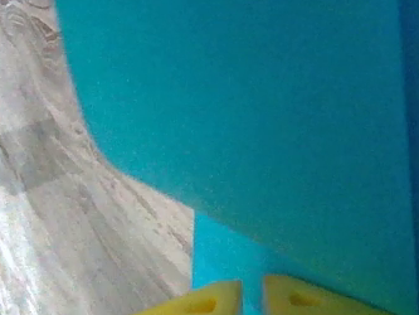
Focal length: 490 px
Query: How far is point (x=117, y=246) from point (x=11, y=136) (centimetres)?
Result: 12.7 cm
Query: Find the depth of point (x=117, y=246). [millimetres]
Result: 175 mm
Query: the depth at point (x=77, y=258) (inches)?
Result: 8.8 in
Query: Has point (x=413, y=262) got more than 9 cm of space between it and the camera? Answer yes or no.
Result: no
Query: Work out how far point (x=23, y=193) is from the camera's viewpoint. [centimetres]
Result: 28.5 cm
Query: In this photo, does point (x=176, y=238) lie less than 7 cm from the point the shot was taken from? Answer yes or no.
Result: no
